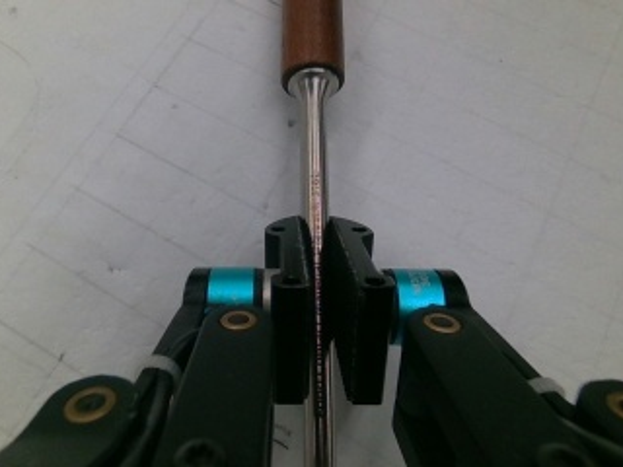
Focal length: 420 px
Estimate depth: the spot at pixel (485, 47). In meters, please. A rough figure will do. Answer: The depth is 0.14 meters.
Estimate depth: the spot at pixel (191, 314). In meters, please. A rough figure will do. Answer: The depth is 0.07 meters.
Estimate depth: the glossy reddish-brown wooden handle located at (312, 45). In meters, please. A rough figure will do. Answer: The depth is 0.10 meters.
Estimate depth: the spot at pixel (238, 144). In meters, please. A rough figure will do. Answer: The depth is 0.12 meters.
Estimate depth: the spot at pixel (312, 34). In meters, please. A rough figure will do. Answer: The depth is 0.10 meters.
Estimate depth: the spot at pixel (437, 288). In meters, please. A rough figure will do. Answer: The depth is 0.08 meters.
